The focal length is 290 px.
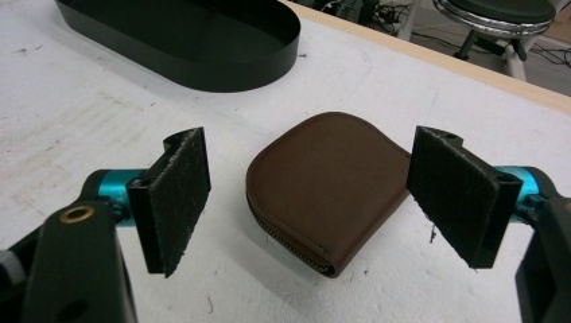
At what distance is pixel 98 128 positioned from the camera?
22.8 centimetres

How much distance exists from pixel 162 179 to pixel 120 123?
190 millimetres

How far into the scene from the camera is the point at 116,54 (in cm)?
29.3

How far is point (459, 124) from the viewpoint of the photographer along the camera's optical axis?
0.859ft

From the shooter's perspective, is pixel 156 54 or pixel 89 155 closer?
pixel 89 155

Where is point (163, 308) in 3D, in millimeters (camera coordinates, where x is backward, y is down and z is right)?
(-151, 77, -63)

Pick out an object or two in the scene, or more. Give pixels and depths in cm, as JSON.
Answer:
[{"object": "brown zip pouch", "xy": [327, 190], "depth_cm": 17.3}]

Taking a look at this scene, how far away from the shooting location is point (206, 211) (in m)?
0.188

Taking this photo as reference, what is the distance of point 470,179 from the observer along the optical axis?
0.265ft

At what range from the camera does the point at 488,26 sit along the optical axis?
2.478ft

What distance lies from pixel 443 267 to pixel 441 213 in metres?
0.102

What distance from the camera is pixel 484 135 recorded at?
0.835 ft

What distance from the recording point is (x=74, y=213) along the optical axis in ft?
0.219

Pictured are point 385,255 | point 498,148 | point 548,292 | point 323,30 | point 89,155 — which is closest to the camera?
point 548,292

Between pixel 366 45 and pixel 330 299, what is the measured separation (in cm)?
28.7

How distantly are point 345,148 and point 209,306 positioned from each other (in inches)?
4.87

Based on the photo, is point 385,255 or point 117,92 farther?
point 117,92

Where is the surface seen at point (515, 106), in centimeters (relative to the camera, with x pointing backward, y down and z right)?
(-28.4, -5.3, 22.5)
